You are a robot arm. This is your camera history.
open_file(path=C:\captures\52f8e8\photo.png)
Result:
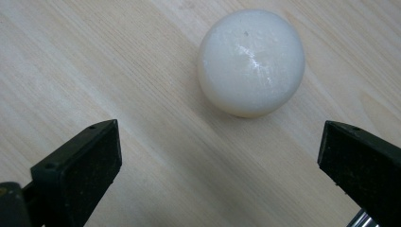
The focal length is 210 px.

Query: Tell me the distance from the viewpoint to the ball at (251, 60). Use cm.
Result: approx. 11.2 cm
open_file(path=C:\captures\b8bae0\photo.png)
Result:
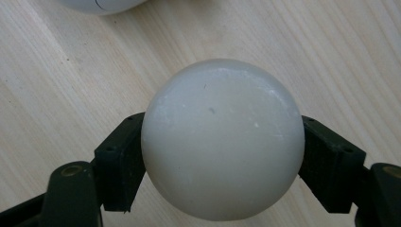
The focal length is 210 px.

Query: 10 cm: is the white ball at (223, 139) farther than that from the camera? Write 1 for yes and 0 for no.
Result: 0
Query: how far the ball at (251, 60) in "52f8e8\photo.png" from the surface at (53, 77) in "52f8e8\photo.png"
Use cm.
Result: approx. 13.9 cm
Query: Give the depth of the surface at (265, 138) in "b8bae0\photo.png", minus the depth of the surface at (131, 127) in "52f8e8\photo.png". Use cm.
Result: -7.5 cm
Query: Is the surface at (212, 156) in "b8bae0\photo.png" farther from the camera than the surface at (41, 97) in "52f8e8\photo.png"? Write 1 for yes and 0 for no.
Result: 0
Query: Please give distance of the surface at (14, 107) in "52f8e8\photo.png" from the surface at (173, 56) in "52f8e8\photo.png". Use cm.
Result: approx. 11.9 cm
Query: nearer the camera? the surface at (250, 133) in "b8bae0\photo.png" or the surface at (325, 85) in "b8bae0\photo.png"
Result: the surface at (250, 133) in "b8bae0\photo.png"
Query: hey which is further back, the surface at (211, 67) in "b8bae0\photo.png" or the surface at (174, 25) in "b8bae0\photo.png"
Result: the surface at (174, 25) in "b8bae0\photo.png"
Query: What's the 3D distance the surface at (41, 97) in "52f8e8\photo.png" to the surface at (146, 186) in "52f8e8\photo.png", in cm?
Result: approx. 9.8 cm
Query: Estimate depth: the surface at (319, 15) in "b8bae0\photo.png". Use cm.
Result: approx. 15.4 cm
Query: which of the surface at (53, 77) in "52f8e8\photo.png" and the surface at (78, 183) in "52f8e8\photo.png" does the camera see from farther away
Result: the surface at (53, 77) in "52f8e8\photo.png"
